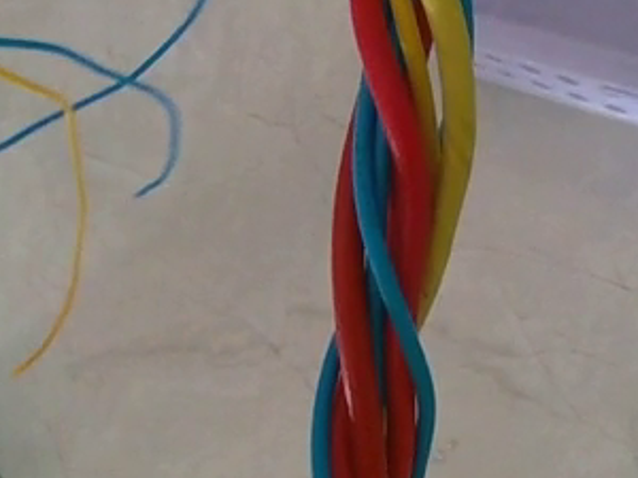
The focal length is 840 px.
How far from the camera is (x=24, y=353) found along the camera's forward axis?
442mm

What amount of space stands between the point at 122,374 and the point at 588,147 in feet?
0.783

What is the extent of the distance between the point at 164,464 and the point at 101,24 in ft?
0.801

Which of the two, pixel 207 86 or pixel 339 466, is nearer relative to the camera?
pixel 339 466

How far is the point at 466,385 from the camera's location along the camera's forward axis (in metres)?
0.318

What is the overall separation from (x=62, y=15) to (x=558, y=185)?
311 mm

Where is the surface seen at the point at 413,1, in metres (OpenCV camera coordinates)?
(0.008, -0.021, 0.076)

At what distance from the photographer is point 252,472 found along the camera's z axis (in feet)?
1.166

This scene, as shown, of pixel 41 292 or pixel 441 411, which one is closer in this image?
pixel 441 411

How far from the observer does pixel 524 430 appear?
0.302m

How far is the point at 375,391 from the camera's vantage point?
7.7cm

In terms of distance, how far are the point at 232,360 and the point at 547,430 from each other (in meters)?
0.145

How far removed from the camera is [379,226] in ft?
0.250

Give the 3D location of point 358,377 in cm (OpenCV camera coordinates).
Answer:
(0.4, 1.3, 7.7)

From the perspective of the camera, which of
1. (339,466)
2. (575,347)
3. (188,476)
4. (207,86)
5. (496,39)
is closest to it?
(339,466)

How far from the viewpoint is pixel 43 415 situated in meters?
0.425

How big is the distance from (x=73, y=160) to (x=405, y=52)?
0.408 metres

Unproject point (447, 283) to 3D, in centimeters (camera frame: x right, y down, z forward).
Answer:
(5.1, 1.8, 33.3)

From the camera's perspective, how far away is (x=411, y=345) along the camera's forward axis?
7.8 cm

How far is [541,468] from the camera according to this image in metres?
0.296

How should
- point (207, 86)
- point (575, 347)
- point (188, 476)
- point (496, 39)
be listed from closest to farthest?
point (496, 39) → point (575, 347) → point (188, 476) → point (207, 86)

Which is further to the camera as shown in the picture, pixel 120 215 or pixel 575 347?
pixel 120 215

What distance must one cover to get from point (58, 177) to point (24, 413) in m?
0.128
